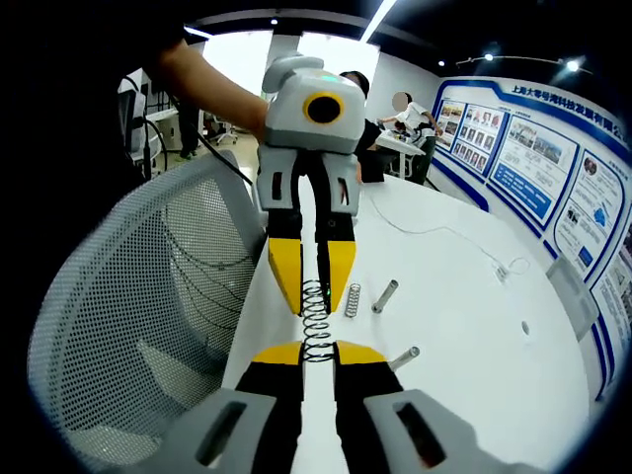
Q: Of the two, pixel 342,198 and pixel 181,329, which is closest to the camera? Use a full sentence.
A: Of pixel 342,198 and pixel 181,329, nearest the camera position is pixel 342,198.
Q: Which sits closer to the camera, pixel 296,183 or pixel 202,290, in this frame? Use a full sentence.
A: Between pixel 296,183 and pixel 202,290, the one closer to the camera is pixel 296,183.
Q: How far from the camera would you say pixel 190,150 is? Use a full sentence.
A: From the viewpoint of this photo, pixel 190,150 is 2520 mm away.
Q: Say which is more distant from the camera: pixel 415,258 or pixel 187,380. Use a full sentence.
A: Between pixel 415,258 and pixel 187,380, the object deeper in the scene is pixel 415,258.
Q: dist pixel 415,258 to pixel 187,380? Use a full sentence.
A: The Euclidean distance from pixel 415,258 to pixel 187,380 measures 435 mm.
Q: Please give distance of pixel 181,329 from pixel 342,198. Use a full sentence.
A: The real-world distance between pixel 181,329 and pixel 342,198 is approximately 230 mm.
